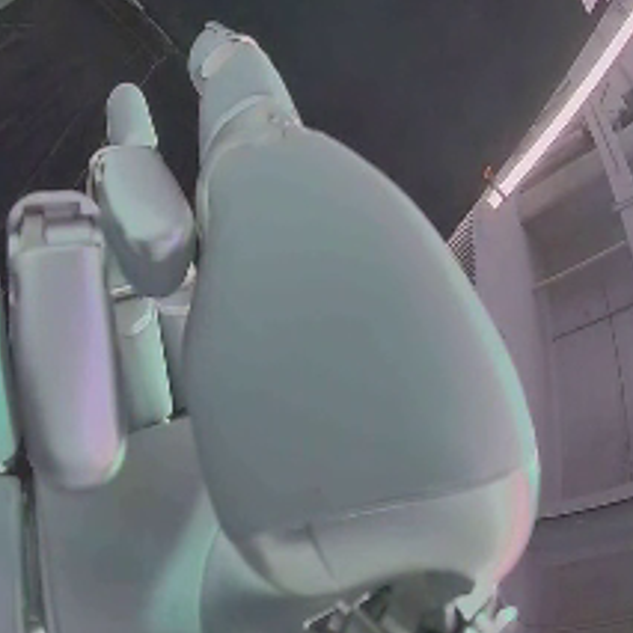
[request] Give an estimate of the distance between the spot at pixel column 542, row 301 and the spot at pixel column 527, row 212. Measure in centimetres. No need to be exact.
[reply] The distance is about 55 centimetres.
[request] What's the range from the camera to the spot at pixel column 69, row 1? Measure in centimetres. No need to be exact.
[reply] 65 centimetres, roughly.
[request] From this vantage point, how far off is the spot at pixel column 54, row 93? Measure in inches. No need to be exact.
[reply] I'd say 25 inches.
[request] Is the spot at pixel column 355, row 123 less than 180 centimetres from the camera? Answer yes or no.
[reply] yes
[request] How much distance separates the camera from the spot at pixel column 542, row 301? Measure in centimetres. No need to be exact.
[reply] Estimated at 285 centimetres.
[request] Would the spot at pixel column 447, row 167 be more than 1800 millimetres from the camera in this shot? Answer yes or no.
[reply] no
